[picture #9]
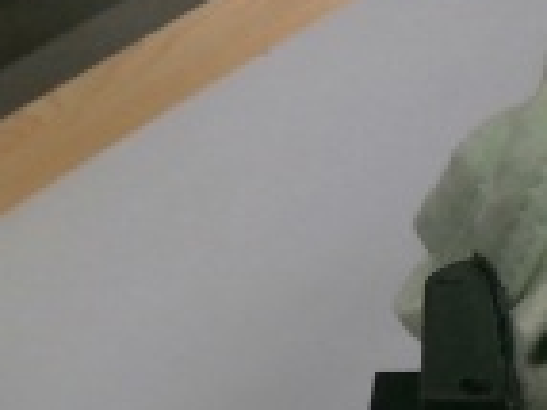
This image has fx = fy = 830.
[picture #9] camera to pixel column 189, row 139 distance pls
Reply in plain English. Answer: Somewhere near 41.4 cm.
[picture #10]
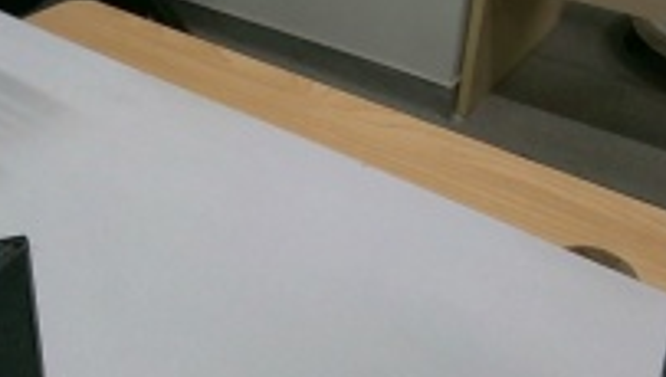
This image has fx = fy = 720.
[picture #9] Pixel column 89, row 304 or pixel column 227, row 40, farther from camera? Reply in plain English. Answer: Pixel column 227, row 40 is the more distant one.
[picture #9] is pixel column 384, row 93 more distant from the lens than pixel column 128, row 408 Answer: yes
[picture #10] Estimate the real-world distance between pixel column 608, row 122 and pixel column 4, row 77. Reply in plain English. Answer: Around 137.3 cm.
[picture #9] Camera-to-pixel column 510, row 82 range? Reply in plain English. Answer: Its depth is about 38.2 cm.
